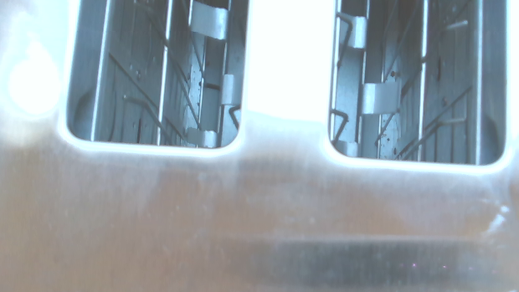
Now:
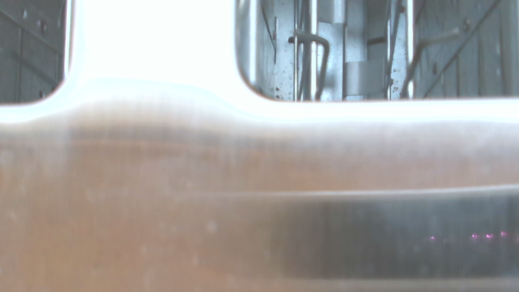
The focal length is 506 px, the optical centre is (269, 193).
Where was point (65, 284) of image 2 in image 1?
[232, 246]
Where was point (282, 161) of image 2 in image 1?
[351, 189]
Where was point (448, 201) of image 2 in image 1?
[434, 215]
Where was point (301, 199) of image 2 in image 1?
[360, 209]
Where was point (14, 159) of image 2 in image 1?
[207, 178]
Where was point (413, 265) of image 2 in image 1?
[415, 246]
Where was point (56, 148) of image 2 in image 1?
[230, 173]
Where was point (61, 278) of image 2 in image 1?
[230, 242]
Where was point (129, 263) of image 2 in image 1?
[267, 236]
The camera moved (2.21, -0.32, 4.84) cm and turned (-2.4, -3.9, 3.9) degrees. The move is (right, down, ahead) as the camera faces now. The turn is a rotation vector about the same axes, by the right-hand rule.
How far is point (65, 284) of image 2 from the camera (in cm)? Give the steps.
Same point in image 1: (232, 246)
Lens distortion: small
With the camera's turn undone = (232, 246) rotated by (2.4, 3.9, -3.9) degrees = (270, 226)
Shift in x = 270 - 65 = 205 px
Pixels from centre = 270 - 269 = 1 px
Depth = (focal length * move right - pixels from centre * move ahead) / shift = (506 * 2.21 - 1 * 4.84) / 205 = (1118.26 - 4.84) / 205 = 1113.42 / 205 = 5.4 cm
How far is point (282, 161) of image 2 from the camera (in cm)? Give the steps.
Same point in image 1: (351, 189)
Lens distortion: small
With the camera's turn undone = (351, 189) rotated by (2.4, 3.9, -3.9) degrees = (386, 161)
Shift in x = 386 - 282 = 104 px
Pixels from centre = 386 - 269 = 117 px
Depth = (focal length * move right - pixels from centre * move ahead) / shift = (506 * 2.21 - 117 * 4.84) / 104 = (1118.26 - 566.28) / 104 = 551.98 / 104 = 5.3 cm
